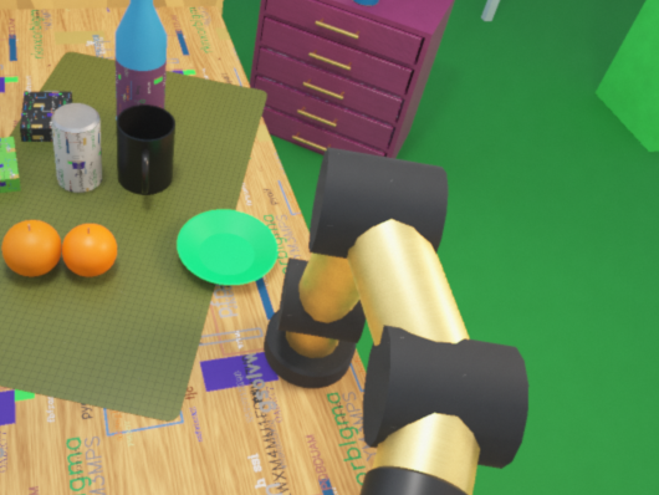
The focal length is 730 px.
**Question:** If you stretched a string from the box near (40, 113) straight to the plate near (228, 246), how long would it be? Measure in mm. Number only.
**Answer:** 385

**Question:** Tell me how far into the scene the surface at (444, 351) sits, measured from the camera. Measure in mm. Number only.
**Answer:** 512

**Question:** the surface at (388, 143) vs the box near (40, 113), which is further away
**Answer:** surface at (388, 143)

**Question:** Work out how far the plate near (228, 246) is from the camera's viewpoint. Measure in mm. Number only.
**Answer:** 1034

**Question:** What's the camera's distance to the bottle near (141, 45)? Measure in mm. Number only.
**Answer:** 1006

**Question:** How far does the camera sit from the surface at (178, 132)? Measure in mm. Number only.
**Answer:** 1187

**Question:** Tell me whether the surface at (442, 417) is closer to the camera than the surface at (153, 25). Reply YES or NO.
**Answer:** YES

